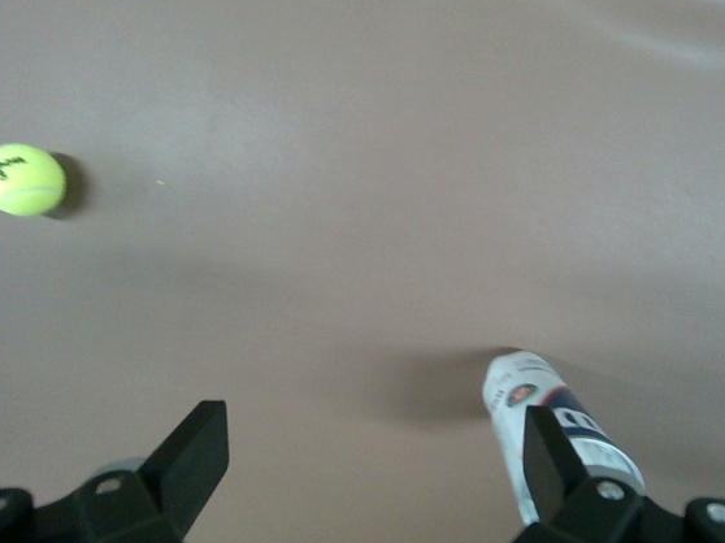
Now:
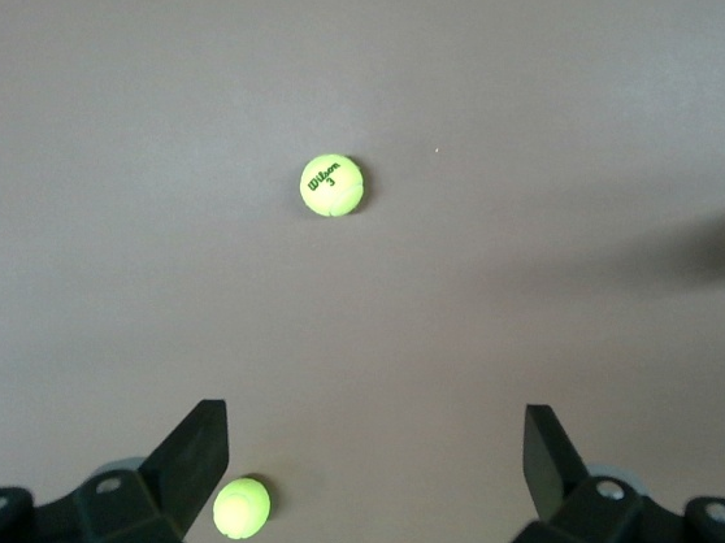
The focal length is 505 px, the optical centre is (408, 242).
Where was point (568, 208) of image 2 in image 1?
[277, 290]
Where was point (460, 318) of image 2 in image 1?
[132, 369]
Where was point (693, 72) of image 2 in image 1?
[445, 193]
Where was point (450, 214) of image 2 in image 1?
[153, 254]
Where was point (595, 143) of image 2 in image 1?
[325, 232]
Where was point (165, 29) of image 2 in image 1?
out of view
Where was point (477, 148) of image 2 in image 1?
[202, 195]
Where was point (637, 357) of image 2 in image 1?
[306, 475]
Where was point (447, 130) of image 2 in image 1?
[177, 165]
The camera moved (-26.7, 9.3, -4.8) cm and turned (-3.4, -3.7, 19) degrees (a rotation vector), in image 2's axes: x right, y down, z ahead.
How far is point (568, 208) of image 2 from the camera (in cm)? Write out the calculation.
In image 1: (277, 290)
Lens distortion: small
With the camera's turn undone = (277, 290) rotated by (3.4, 3.7, -19) degrees = (329, 294)
Disparity in x = 329 - 568 = -239 px
Pixels from centre = 329 - 408 = -79 px
Depth = (focal length × move right - pixels from centre × move ahead) / disparity = (505 × (-26.7) - (-79) × (-4.8)) / (-239) = (-13483.5 - 379.2) / (-239) = -13862.7 / (-239) = 58.0 cm
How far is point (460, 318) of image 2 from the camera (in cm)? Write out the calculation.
In image 1: (132, 369)
Lens distortion: small
With the camera's turn undone = (132, 369) rotated by (3.4, 3.7, -19) degrees = (225, 408)
Disparity in x = 225 - 460 = -235 px
Pixels from centre = 225 - 408 = -183 px
Depth = (focal length × move right - pixels from centre × move ahead) / disparity = (505 × (-26.7) - (-183) × (-4.8)) / (-235) = (-13483.5 - 878.4) / (-235) = -14361.9 / (-235) = 61.1 cm
